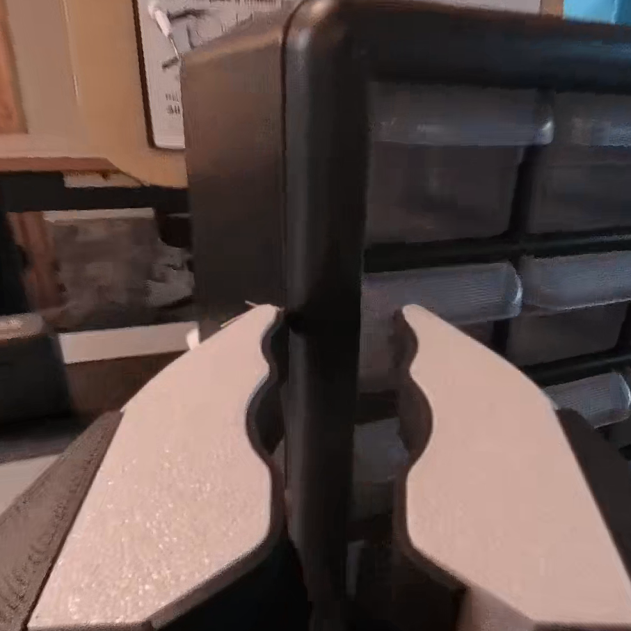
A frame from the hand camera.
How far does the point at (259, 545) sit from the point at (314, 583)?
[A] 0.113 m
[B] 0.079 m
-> [A] 0.113 m
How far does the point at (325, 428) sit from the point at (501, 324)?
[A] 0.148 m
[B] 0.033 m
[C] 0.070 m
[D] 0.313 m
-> [C] 0.070 m
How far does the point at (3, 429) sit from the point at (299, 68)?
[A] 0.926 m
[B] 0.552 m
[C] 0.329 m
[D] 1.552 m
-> [C] 0.329 m
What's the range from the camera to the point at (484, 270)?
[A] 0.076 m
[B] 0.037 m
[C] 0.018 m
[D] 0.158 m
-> [D] 0.158 m
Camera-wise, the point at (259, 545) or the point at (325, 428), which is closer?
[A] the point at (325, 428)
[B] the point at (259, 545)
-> [B] the point at (259, 545)
